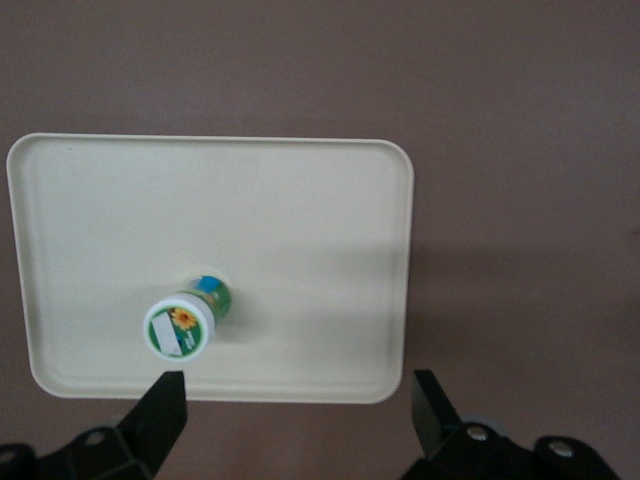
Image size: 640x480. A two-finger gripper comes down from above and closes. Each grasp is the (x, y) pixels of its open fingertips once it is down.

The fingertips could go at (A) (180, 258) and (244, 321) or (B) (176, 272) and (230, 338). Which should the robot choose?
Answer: B

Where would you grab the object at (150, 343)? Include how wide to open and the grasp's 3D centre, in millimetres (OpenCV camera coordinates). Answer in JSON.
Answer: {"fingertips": [[153, 288], [221, 346]], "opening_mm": 70, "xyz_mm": [-108, 61, 304]}

